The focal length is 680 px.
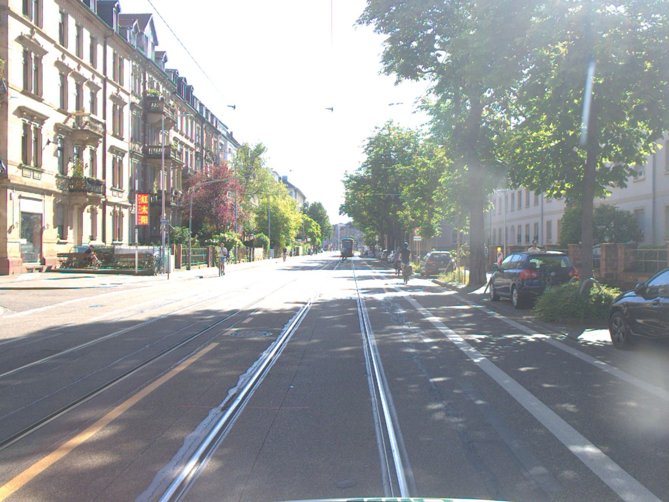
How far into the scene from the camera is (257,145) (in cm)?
7924

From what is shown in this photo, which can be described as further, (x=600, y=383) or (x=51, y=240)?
(x=51, y=240)

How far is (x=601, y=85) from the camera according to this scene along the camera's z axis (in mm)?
13339

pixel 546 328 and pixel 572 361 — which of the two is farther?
pixel 546 328

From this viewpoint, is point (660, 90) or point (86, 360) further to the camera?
point (660, 90)

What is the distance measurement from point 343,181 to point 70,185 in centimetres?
3306

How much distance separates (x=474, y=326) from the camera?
13.7m

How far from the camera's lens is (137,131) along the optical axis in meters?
54.5

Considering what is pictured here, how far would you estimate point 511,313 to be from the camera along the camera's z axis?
1655cm

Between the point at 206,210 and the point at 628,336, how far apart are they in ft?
173

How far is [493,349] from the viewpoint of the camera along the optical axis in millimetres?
10392

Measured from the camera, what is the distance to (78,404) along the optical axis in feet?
22.2

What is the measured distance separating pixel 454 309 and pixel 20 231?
25800mm

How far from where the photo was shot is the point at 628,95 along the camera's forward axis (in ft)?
50.7

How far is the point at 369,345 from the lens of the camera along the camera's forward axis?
34.7 feet

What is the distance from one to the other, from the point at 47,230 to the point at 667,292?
35.0 m

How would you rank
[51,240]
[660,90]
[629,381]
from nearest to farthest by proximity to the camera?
1. [629,381]
2. [660,90]
3. [51,240]

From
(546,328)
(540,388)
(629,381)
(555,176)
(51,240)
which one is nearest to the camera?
(540,388)

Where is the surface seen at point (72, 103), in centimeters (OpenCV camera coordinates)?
(-1576, -844, 4134)

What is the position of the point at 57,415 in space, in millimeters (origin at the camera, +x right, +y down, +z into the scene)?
(-2540, 1435, 6329)

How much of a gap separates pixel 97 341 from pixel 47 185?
29755mm

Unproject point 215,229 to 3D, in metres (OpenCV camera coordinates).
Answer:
(-12.33, -2.14, 70.92)

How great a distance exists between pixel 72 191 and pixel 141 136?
14991 mm
